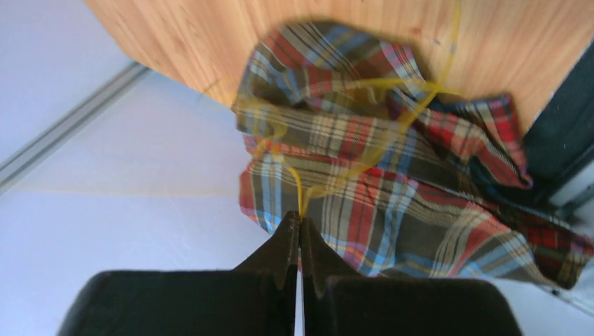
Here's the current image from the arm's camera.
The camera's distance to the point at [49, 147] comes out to 0.577 metres.
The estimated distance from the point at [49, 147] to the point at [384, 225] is 0.655 metres.
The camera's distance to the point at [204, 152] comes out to 0.510 metres.
